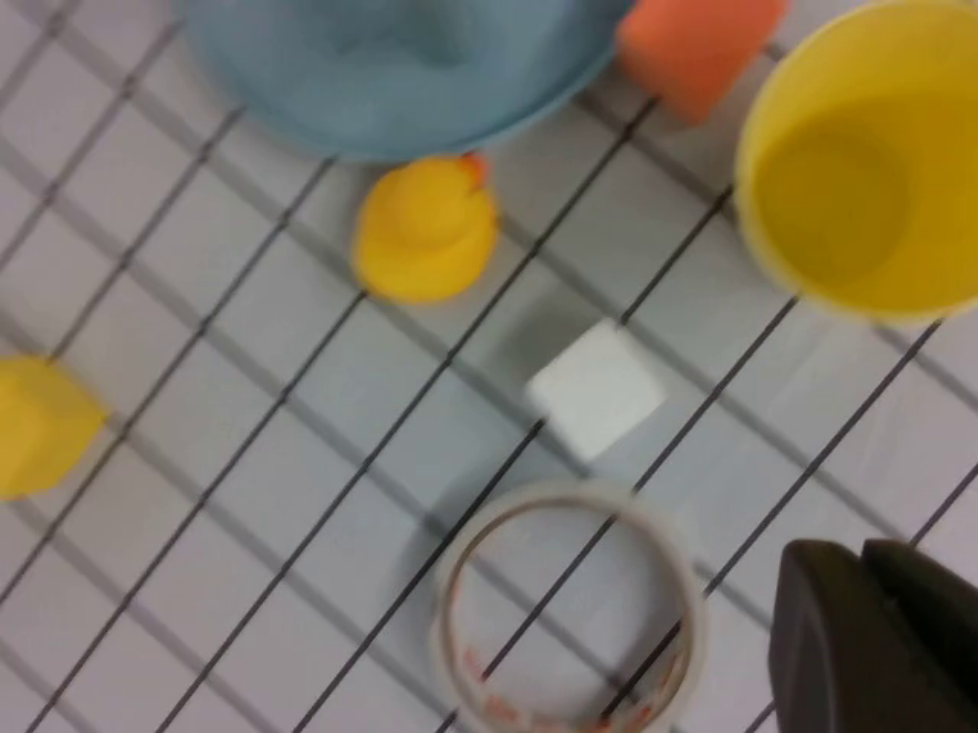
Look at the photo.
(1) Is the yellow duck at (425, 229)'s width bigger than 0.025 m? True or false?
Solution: true
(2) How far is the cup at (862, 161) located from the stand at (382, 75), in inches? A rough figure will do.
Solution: 7
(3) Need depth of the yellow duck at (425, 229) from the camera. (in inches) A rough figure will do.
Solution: 12
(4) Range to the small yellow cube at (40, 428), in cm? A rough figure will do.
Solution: 32
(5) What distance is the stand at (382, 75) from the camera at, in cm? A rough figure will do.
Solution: 34
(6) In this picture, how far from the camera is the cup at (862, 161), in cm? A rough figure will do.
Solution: 31
